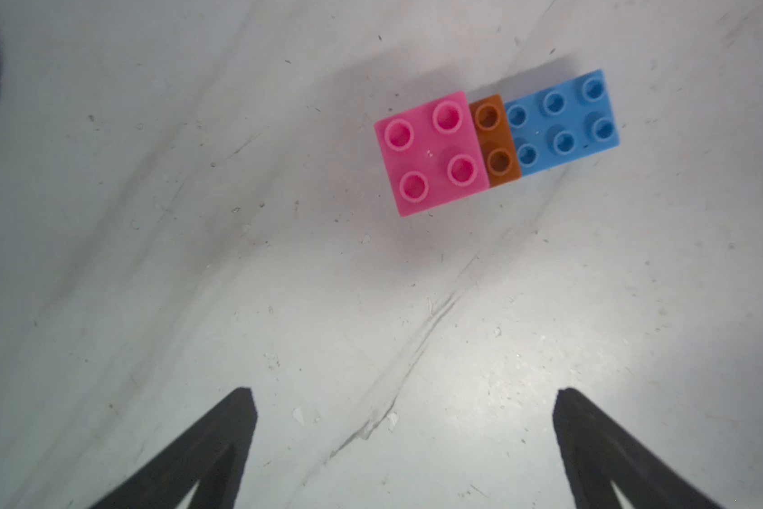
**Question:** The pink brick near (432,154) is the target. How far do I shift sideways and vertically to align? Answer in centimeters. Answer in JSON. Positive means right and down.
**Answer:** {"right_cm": 0.7, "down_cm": -6.4}

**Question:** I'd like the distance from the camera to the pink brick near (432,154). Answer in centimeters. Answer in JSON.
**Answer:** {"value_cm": 10.2}

